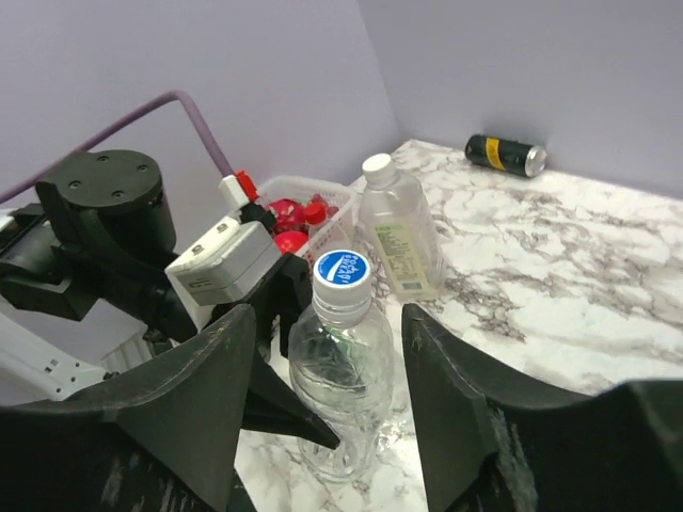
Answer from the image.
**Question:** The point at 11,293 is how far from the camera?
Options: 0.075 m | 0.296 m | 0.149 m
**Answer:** 0.296 m

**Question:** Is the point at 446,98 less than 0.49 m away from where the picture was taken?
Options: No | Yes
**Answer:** No

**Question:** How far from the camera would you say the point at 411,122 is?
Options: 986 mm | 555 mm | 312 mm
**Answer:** 986 mm

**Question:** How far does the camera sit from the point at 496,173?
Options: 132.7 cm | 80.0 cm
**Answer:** 80.0 cm

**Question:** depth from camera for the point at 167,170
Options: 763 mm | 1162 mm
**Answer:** 763 mm

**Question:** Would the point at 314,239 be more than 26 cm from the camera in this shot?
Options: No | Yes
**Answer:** Yes

